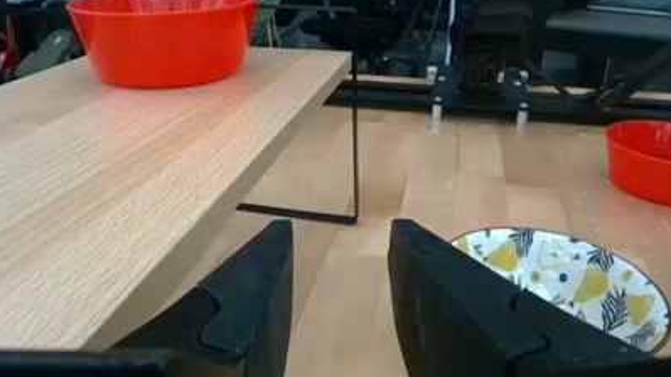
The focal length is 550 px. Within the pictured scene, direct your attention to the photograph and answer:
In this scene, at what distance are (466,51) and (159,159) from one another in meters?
0.57

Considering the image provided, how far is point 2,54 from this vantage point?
297.5 centimetres

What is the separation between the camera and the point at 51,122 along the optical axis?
0.28 metres

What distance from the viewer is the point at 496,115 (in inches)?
29.99

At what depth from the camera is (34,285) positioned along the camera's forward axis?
0.513ft

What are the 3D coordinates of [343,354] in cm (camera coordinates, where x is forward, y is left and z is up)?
(34.6, -0.4, -10.2)

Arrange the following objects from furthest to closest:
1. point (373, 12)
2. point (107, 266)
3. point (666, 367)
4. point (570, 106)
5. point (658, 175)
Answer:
point (373, 12) → point (570, 106) → point (658, 175) → point (107, 266) → point (666, 367)

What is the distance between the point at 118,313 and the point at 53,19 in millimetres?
3203

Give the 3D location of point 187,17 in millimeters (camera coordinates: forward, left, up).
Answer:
(302, 85, 98)

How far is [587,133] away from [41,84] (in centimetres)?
62.3

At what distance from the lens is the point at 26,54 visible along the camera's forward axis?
3.06 meters

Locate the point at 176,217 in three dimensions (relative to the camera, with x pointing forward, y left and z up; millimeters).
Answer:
(193, 57, -10)

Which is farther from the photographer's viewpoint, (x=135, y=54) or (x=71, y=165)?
(x=135, y=54)

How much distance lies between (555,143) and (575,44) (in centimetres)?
50.3

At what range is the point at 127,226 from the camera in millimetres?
188

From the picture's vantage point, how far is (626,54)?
1.04 m

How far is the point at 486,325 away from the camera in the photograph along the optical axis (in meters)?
0.07

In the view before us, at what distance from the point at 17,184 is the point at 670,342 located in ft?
1.25

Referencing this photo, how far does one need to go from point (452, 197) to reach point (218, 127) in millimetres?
315

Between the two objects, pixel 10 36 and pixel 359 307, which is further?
pixel 10 36

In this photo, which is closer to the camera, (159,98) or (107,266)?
(107,266)

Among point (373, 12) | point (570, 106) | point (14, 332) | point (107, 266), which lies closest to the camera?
point (14, 332)

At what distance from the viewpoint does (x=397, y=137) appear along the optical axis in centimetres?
67.9
